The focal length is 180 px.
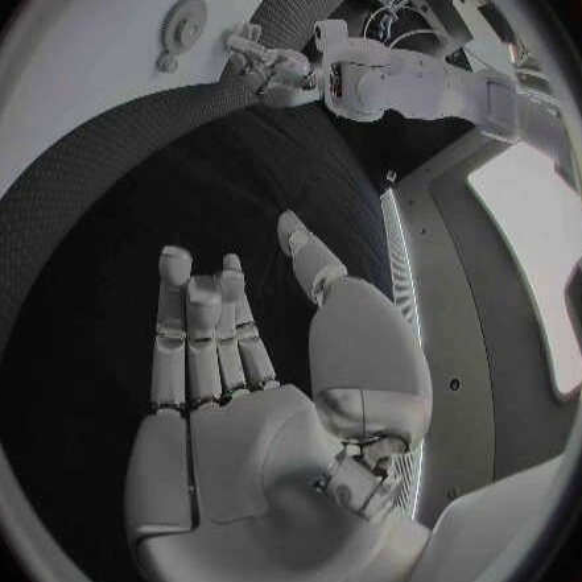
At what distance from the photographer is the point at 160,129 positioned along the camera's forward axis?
0.19 meters

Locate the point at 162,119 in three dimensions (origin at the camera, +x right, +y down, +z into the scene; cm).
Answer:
(-19.5, -21.3, 17.8)

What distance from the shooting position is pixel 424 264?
1918 mm

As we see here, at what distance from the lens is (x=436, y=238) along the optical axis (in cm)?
182.6

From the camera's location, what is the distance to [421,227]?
2.08m

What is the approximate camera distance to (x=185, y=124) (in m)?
0.24

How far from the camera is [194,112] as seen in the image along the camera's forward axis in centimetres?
24.2

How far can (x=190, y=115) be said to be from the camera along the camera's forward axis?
0.24 meters

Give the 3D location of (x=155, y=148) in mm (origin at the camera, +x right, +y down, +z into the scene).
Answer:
(-227, -193, 206)

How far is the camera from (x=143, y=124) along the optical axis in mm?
147

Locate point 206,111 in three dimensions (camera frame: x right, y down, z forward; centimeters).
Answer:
(-17.5, -30.6, 27.5)

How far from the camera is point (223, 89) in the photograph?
264 mm
